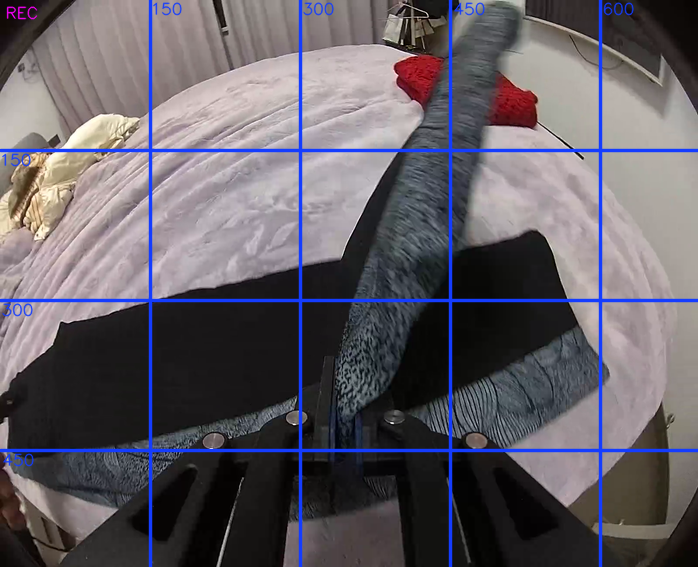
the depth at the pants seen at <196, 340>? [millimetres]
179 mm.
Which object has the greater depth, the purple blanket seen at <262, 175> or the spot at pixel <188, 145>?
The spot at pixel <188, 145>.
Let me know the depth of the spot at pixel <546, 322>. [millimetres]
146 mm.
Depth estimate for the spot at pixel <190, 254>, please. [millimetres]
246 mm.
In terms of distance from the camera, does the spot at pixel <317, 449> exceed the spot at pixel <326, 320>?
No.
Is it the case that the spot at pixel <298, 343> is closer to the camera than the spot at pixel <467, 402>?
No.
